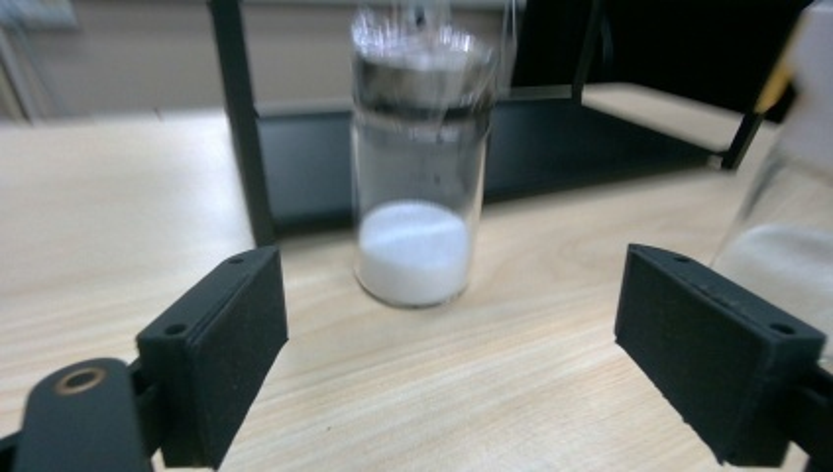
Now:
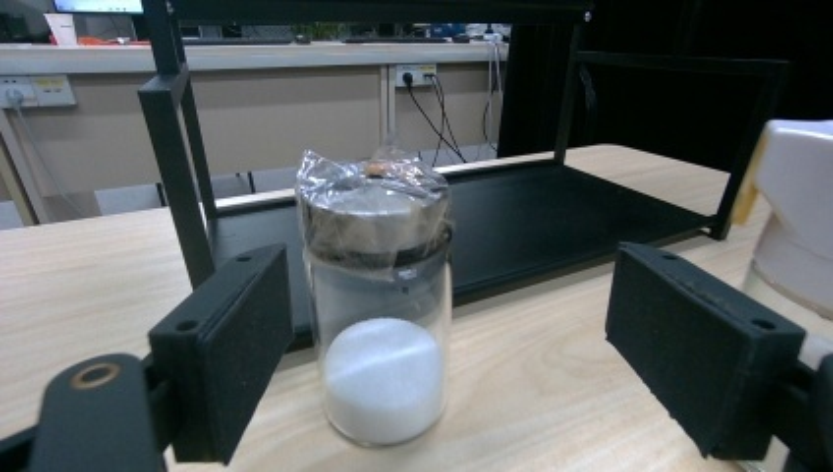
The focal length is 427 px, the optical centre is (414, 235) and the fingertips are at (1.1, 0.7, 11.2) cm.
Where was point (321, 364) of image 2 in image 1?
[357, 233]
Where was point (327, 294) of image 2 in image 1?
[371, 157]
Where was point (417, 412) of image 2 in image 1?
[445, 279]
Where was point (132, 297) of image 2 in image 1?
[164, 189]
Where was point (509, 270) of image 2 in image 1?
[531, 180]
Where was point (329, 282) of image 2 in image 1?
[375, 145]
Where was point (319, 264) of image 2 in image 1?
[371, 122]
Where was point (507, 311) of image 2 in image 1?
[527, 214]
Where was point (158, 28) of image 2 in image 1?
out of view
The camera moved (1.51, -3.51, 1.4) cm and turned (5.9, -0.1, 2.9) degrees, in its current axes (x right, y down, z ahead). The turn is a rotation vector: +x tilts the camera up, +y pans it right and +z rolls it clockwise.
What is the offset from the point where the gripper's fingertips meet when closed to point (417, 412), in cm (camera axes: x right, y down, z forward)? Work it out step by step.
Match in image 1: (445, 279)
Lens distortion: small
With the camera's turn undone = (445, 279) rotated by (-5.9, 0.1, -2.9) degrees = (450, 322)
Parallax in y = 322 - 412 = -90 px
Pixels from centre = 322 - 235 = 87 px
Depth = (focal length × move down - pixels from centre × move ahead) / parallax = (427 × (-3.51) - 87 × 1.4) / (-90) = (-1498.77 - 121.8) / (-90) = -1620.57 / (-90) = 18.0 cm
Right of the camera = (x - centre x) × depth / focal length = (417 - 414) × 18.0 / 427 = 0.1 cm
Down from the camera = (y - centre y) × depth / focal length = (412 - 235) × 18.0 / 427 = 7.5 cm
From the fingertips = (right, down, depth) - fingertips = (0.1, 7.5, 18.0) - (1.1, 0.7, 11.2) = (-1.0, 6.8, 6.8) cm
Would the fingertips close on that exact spot? no
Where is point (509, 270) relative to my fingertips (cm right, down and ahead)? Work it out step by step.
Match in image 1: (531, 180)
Lens distortion: small
With the camera's turn undone = (531, 180) rotated by (-5.9, 0.1, -2.9) degrees = (529, 218)
Parallax in y = 218 - 270 = -52 px
Pixels from centre = 218 - 235 = -17 px
Depth = (focal length × move down - pixels from centre × move ahead) / parallax = (427 × (-3.51) - (-17) × 1.4) / (-52) = (-1498.77 - (-23.8)) / (-52) = -1474.97 / (-52) = 28.4 cm
Right of the camera = (x - centre x) × depth / focal length = (509 - 414) × 28.4 / 427 = 6.3 cm
Down from the camera = (y - centre y) × depth / focal length = (270 - 235) × 28.4 / 427 = 2.3 cm
From the fingertips = (right, down, depth) - fingertips = (6.3, 2.3, 28.4) - (1.1, 0.7, 11.2) = (5.2, 1.6, 17.2) cm
Would the fingertips close on that exact spot? no
